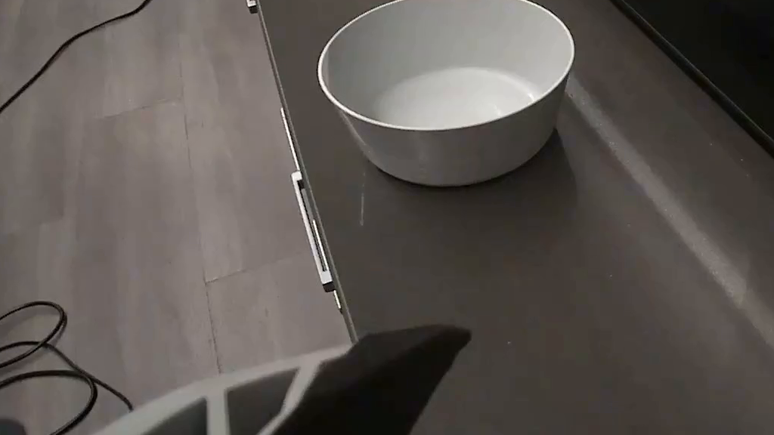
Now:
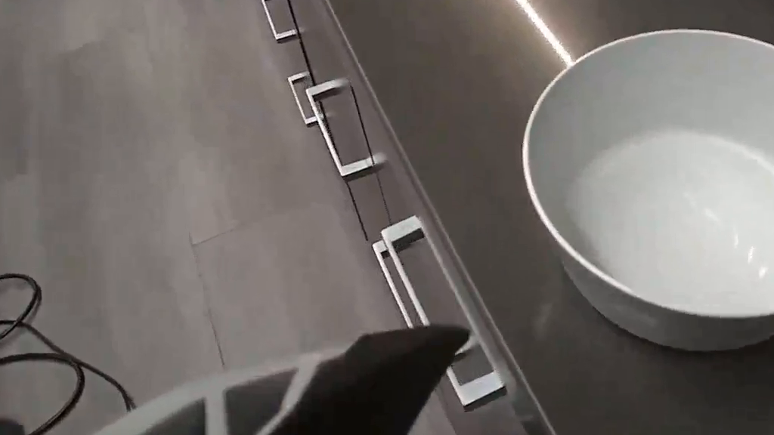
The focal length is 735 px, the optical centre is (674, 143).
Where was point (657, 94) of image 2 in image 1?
[449, 39]
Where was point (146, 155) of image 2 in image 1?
[171, 207]
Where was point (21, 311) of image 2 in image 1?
[47, 334]
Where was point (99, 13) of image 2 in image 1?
[141, 84]
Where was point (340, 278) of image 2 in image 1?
[332, 316]
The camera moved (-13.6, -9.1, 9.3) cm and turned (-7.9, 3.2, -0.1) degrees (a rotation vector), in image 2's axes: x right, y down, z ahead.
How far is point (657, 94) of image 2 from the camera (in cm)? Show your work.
In image 1: (449, 39)
Lens distortion: small
With the camera's turn undone = (449, 39) rotated by (7.9, -3.2, 0.1) degrees = (396, -71)
Parallax in x = 396 - 657 = -261 px
Pixels from centre = 396 - 674 = -278 px
Depth = (focal length × move right - pixels from centre × move ahead) / parallax = (735 × (-13.6) - (-278) × 9.3) / (-261) = (-9996 - (-2585.4)) / (-261) = -7410.6 / (-261) = 28.4 cm
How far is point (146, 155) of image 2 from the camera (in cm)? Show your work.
In image 1: (171, 207)
Lens distortion: too large to triangulate
Depth by eye ≈ 133.5 cm
